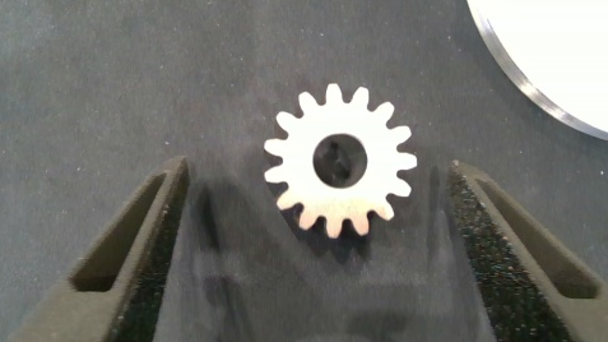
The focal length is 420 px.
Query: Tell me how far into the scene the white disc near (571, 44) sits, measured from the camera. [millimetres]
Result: In this image, the depth of the white disc near (571, 44) is roughly 145 millimetres.
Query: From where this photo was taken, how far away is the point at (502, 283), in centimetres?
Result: Seen from the camera, the point at (502, 283) lies at a depth of 9.2 centimetres.
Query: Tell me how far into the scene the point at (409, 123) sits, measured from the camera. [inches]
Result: Seen from the camera, the point at (409, 123) lies at a depth of 5.7 inches.
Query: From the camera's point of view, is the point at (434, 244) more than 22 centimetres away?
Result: No
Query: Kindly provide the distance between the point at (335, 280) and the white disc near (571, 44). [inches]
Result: The distance separating the point at (335, 280) and the white disc near (571, 44) is roughly 4.4 inches.
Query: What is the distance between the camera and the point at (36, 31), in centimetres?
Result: From the viewpoint of this photo, the point at (36, 31) is 13.2 centimetres away.
